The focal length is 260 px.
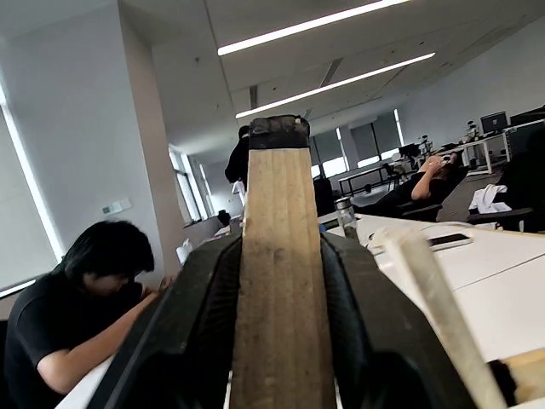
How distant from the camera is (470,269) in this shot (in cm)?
54.8

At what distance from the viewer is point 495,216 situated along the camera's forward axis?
1.146 metres

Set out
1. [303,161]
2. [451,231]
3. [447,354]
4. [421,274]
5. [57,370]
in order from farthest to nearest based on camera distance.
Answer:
[451,231], [57,370], [421,274], [303,161], [447,354]

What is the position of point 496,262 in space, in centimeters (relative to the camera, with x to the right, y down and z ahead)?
(45.9, 8.2, 54.4)

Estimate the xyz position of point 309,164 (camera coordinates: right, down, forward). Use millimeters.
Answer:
(14, -26, 111)

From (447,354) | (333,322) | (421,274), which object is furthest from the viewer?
(421,274)

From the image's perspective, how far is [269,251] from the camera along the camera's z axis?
89 mm

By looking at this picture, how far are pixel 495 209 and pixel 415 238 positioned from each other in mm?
1628

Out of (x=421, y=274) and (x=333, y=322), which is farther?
(x=421, y=274)

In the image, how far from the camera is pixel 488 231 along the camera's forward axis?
709 mm

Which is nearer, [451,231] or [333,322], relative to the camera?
[333,322]

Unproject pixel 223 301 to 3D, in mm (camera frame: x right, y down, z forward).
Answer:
(-15, 21, 69)

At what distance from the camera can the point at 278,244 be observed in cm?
9.0

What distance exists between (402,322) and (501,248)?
0.725 metres

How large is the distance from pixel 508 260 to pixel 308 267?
2.123 feet

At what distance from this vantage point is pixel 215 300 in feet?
0.212

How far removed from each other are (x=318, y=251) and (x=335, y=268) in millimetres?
16

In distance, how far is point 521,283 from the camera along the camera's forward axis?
0.444 m

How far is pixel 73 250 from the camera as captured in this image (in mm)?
866

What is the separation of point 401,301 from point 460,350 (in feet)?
0.411

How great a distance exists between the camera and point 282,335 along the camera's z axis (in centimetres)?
7.5

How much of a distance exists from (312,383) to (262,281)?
31 mm

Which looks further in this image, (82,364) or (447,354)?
(82,364)
